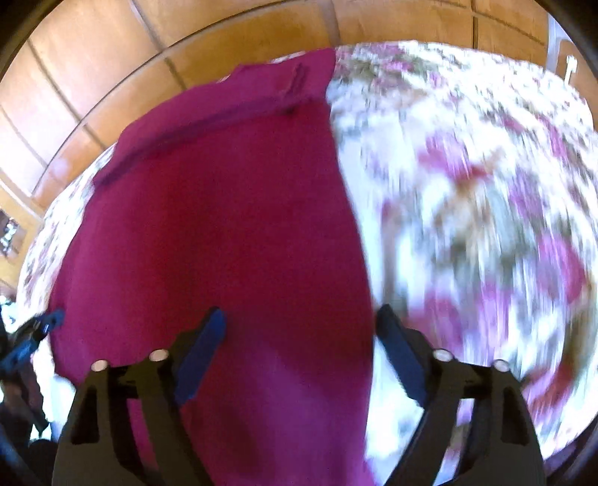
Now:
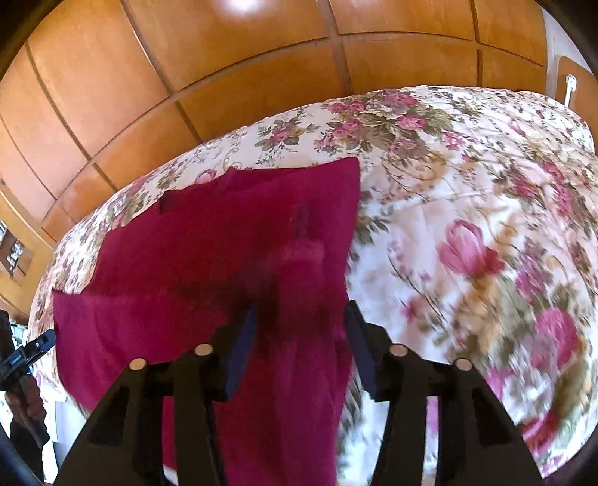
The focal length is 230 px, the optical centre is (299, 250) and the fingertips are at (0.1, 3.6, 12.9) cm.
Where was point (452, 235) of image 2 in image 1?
[433, 145]
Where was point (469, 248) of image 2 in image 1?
[453, 156]
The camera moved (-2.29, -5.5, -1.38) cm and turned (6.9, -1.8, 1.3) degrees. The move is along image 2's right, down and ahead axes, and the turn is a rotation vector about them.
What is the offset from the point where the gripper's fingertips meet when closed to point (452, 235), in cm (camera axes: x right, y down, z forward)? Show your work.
Match in image 1: (433, 145)
Lens distortion: too large to triangulate
Depth by eye: about 16.5 cm
Right of the camera: about 13.2 cm
Down from the camera: about -1.3 cm
Offset = (right, down, depth) - fingertips = (13.2, -1.3, 16.5) - (0.1, 3.6, 12.9) = (13.1, -4.9, 3.6) cm
Between the fingers? no
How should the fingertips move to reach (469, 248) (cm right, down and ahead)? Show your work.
Match in image 1: (453, 156)
Lens distortion: too large to triangulate
Depth by eye: about 15.4 cm
Right of the camera: about 14.4 cm
Down from the camera: about -0.2 cm
Offset = (right, down, depth) - fingertips = (14.4, -0.2, 15.4) - (0.1, 3.6, 12.9) = (14.3, -3.8, 2.5) cm
Between the fingers? no
